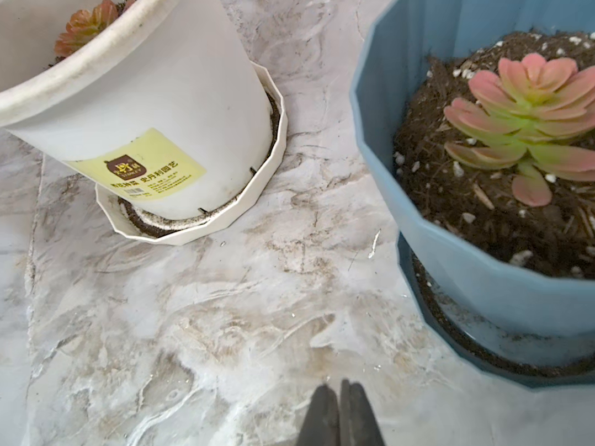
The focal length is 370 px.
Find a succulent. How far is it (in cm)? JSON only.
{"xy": [545, 102], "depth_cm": 13.2}
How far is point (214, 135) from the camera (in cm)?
22.9
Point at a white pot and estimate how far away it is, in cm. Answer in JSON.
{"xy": [151, 109], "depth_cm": 19.2}
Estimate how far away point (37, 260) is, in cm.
30.6
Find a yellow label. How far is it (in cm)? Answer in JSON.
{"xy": [147, 169], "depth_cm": 22.0}
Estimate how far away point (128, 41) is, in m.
0.159
